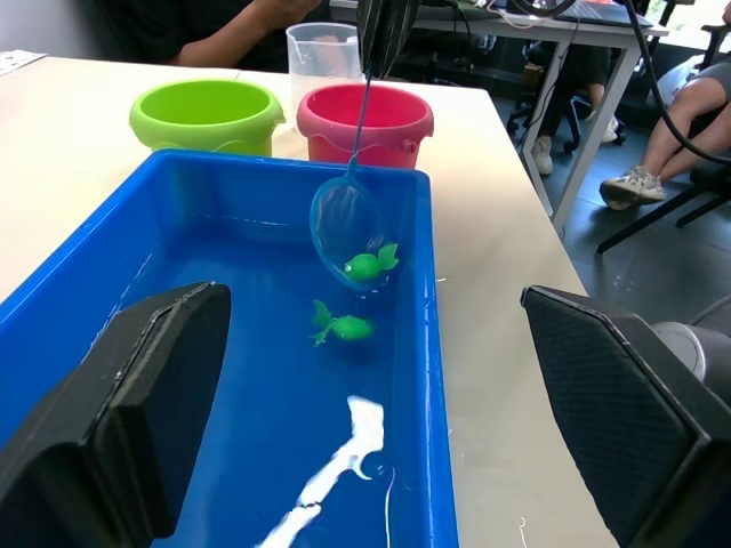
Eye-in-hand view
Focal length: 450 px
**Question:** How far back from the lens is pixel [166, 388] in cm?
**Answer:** About 6.1 cm.

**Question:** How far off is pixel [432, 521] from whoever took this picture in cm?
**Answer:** It's roughly 13.5 cm from the lens.

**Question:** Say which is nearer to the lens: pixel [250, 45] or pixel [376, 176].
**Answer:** It looks like pixel [376, 176] is nearer.

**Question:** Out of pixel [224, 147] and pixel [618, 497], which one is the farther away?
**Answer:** Pixel [224, 147] is farther.

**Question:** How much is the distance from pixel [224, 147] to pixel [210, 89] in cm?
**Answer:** Looks like 11.4 cm.

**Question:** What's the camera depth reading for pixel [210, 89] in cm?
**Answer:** 40.3 cm or so.

